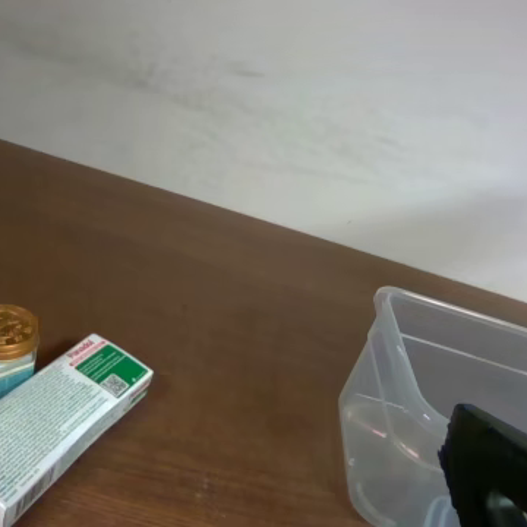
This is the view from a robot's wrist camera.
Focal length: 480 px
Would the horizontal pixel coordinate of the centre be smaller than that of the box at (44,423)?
no
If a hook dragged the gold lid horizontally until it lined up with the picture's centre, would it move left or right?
right
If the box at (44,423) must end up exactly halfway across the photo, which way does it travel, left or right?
right
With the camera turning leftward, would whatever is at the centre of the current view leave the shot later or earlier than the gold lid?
earlier
